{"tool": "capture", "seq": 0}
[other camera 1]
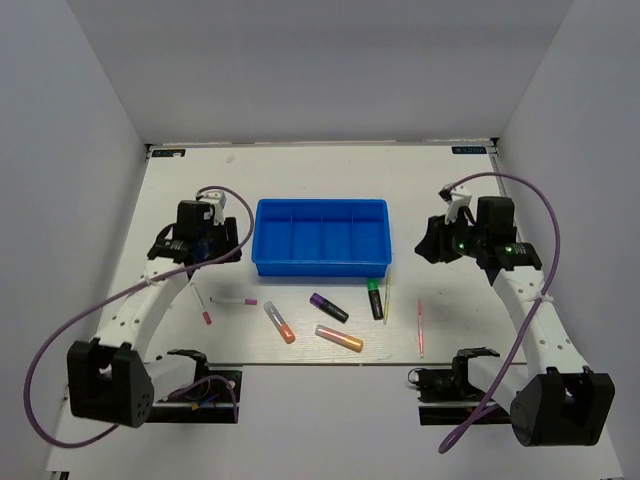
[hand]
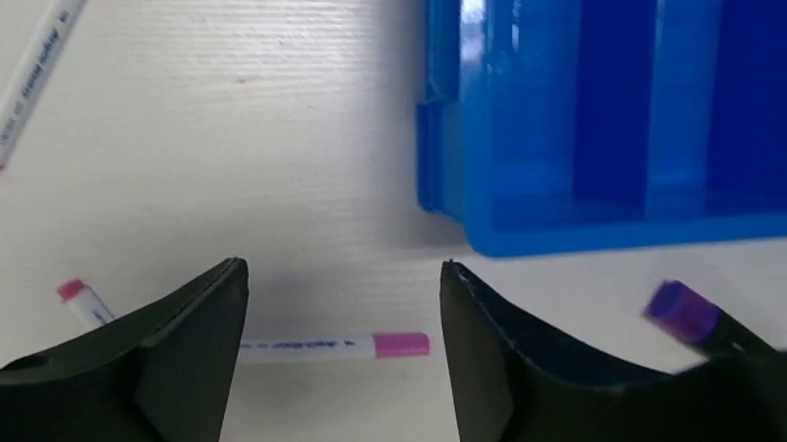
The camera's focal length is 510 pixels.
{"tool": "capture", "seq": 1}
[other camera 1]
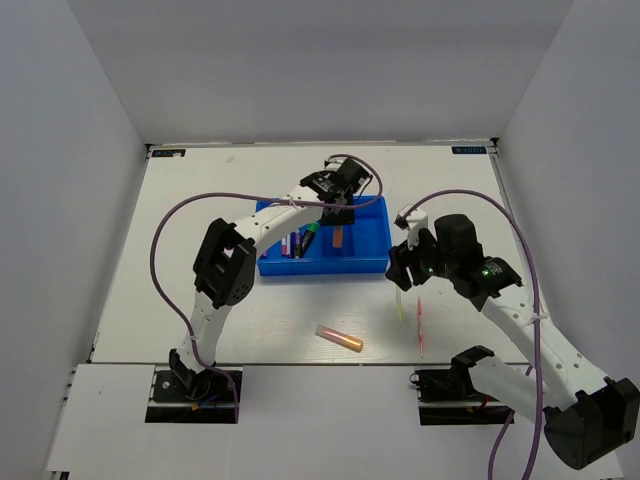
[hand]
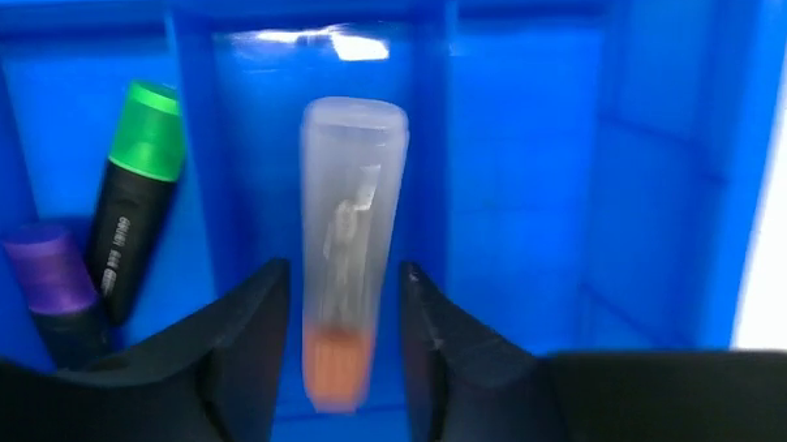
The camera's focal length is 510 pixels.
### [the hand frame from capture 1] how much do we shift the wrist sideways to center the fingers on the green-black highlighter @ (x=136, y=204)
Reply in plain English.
It comes to 83 millimetres to the left.

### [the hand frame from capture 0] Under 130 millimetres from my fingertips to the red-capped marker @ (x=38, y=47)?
no

